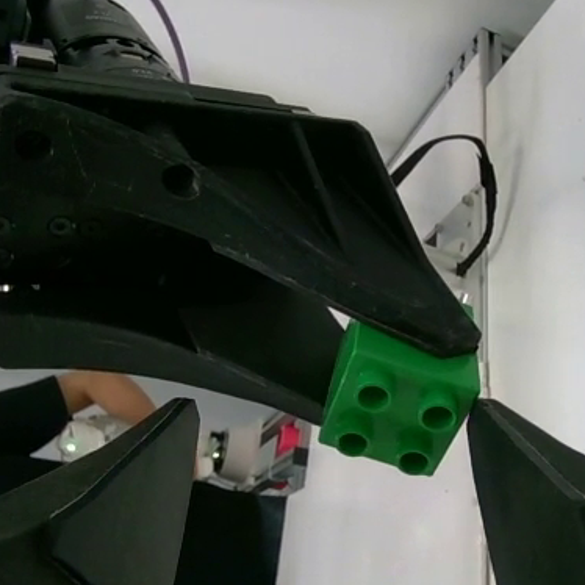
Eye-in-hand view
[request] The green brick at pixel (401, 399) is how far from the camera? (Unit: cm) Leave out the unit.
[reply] 14.8
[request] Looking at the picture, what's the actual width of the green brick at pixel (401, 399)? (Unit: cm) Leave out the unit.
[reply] 3.3
